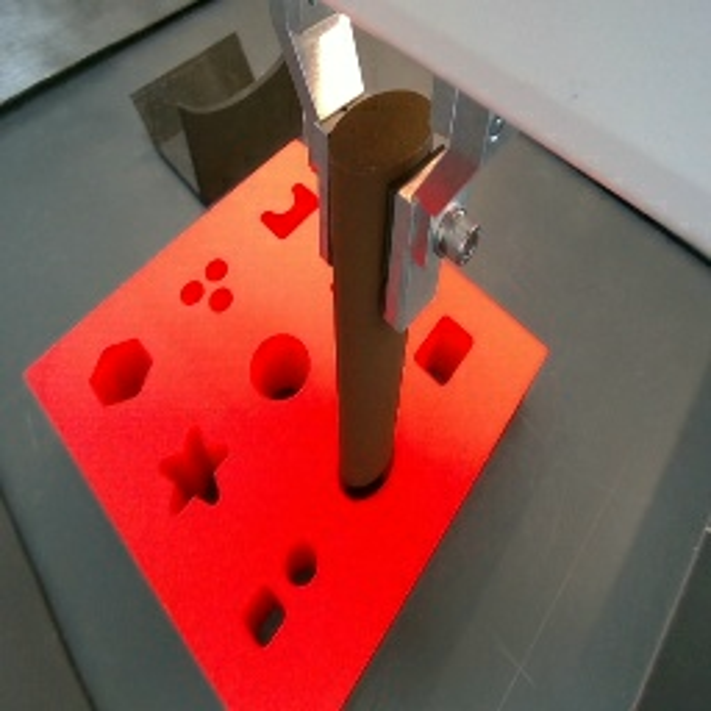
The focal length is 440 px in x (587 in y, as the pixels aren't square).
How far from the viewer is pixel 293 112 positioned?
0.414 meters

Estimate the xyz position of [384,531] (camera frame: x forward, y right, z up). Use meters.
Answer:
(0.224, 0.019, -0.067)

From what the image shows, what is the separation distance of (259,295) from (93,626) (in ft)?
0.575

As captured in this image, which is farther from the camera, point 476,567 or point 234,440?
point 476,567

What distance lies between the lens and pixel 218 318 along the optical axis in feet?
0.911

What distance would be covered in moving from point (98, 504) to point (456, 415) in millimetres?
229

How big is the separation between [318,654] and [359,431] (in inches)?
3.17

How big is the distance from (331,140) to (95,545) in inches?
9.86

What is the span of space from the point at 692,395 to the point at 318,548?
0.955ft

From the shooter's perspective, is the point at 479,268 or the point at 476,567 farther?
the point at 479,268

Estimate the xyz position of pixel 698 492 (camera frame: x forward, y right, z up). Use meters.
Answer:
(0.287, 0.234, -0.067)

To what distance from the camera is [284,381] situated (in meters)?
0.298

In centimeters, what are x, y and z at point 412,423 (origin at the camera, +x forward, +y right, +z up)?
(24.9, 3.7, -2.8)

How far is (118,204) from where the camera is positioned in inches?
15.36

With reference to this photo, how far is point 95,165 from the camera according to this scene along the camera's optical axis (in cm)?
41.2

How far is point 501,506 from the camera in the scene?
281 mm

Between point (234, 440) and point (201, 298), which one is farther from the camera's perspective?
point (201, 298)

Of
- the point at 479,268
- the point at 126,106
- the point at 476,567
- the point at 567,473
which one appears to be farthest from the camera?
the point at 126,106

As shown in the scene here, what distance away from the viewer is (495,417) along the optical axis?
0.252 meters

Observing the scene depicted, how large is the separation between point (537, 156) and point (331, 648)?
0.388m

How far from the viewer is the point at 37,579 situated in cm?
25.7

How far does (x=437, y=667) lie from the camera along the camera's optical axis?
9.55 inches

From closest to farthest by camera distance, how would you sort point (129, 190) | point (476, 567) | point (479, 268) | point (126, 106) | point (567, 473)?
point (476, 567) → point (567, 473) → point (479, 268) → point (129, 190) → point (126, 106)
